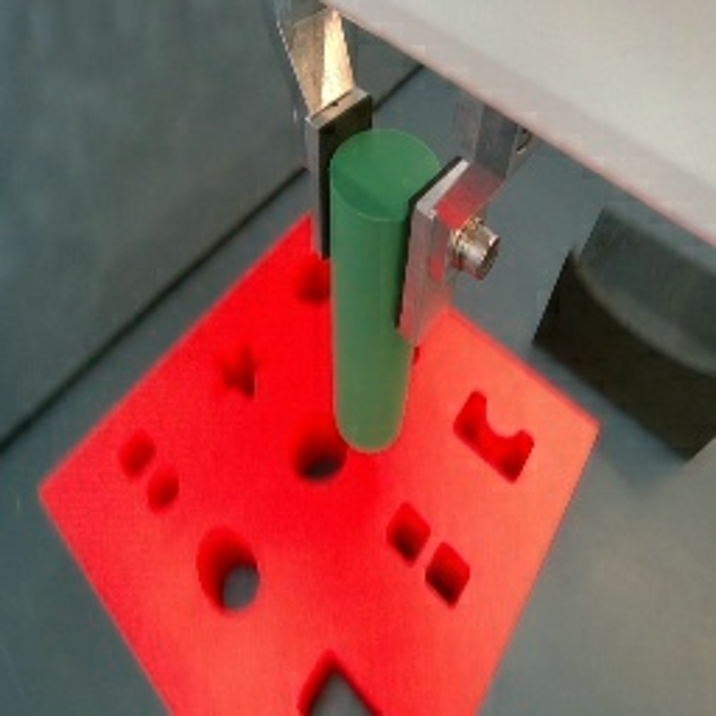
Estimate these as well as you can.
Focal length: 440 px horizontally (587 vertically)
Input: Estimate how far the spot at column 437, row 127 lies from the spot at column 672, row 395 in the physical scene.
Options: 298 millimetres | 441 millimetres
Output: 298 millimetres
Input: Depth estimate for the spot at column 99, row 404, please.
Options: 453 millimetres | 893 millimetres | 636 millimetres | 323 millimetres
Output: 323 millimetres
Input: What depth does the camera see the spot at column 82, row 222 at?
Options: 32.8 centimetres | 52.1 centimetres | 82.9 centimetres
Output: 32.8 centimetres
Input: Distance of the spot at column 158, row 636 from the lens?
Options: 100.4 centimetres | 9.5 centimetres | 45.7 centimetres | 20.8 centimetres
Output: 20.8 centimetres
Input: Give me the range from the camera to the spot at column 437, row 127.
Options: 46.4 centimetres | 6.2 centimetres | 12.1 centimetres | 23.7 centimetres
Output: 46.4 centimetres
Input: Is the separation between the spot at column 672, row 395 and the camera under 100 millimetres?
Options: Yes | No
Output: No
